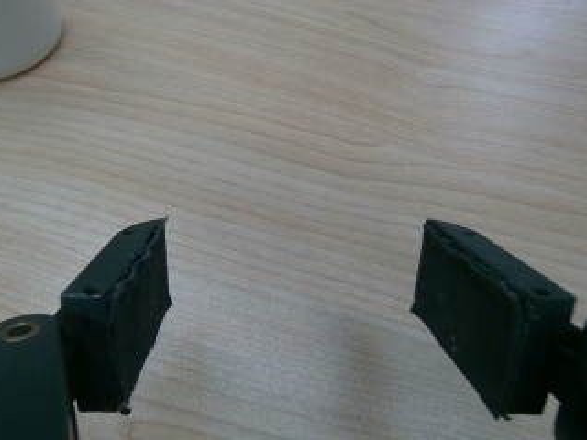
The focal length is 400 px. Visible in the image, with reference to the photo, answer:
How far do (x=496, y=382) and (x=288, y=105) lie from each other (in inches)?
5.48

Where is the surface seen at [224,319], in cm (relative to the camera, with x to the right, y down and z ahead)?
(-2.2, 3.2, 12.6)

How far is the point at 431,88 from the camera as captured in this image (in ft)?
0.642

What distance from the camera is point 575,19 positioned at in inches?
9.40

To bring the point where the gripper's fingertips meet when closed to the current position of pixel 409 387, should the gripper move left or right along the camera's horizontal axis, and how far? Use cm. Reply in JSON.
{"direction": "right", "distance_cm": 3.5}

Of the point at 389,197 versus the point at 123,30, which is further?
the point at 123,30

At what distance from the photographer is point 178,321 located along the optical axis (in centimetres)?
12.3

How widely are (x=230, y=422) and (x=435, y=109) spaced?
156mm

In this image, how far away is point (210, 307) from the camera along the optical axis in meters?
0.127

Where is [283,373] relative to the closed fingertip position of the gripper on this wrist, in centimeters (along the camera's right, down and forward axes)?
(-0.2, 3.9, 0.6)

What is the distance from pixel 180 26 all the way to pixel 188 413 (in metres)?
0.187

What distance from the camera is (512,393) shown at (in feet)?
0.234

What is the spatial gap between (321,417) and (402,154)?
10.7 cm

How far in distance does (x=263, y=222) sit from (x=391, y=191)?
0.053 m

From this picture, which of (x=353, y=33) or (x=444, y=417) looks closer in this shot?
(x=444, y=417)

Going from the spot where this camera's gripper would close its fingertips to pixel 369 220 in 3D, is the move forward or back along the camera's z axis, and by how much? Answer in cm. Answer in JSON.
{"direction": "forward", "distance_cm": 3.9}

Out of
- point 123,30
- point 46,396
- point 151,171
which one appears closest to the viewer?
point 46,396

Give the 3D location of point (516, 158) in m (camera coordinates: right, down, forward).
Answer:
(0.093, -0.026, 0.176)

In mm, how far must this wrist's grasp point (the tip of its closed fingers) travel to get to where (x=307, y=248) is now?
31

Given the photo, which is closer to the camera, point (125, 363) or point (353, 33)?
point (125, 363)

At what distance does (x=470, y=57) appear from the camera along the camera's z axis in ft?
0.693

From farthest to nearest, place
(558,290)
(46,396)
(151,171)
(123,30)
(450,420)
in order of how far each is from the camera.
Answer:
(123,30)
(151,171)
(450,420)
(558,290)
(46,396)

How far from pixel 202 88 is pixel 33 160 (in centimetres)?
7.8

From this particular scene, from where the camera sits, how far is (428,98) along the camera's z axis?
0.629ft

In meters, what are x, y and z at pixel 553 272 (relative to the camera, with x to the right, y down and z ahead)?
(0.090, 0.018, 0.147)

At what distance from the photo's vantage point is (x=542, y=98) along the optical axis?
198 mm

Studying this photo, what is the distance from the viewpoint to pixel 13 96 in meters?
0.169
